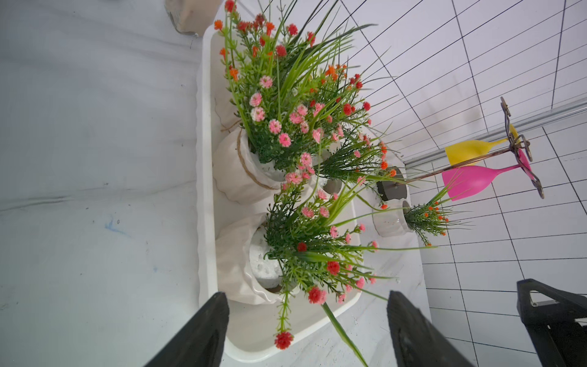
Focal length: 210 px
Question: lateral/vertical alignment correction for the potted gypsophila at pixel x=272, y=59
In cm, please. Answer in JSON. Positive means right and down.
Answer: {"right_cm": -2.5, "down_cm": -9.7}

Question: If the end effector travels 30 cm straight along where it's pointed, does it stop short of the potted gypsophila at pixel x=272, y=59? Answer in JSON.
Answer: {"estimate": false}

